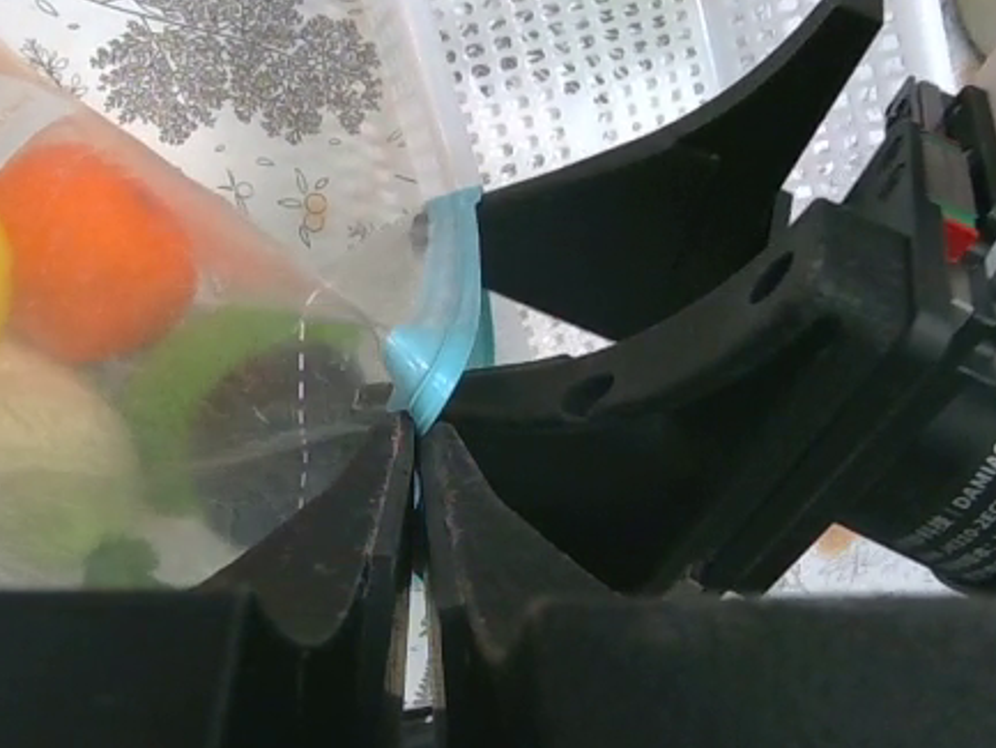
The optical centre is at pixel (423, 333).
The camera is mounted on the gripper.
- Express the location of the orange ball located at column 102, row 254 relative to the camera as a 3D vector in mm, with the axes being x forward, y left, z up.
= (268, 96, 23)
